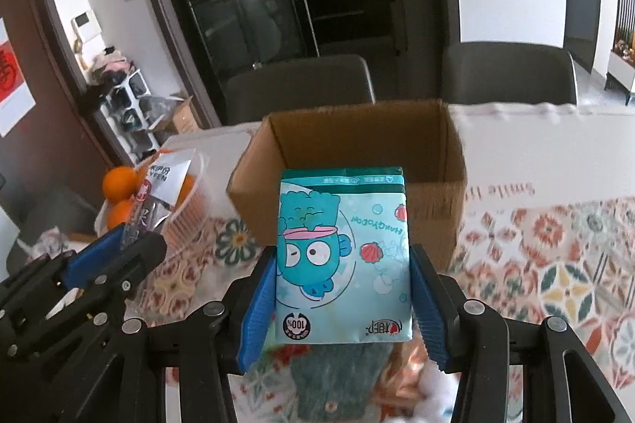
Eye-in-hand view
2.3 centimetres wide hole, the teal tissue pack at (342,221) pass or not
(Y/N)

N.

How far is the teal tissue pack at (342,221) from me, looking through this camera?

About 11.0 centimetres.

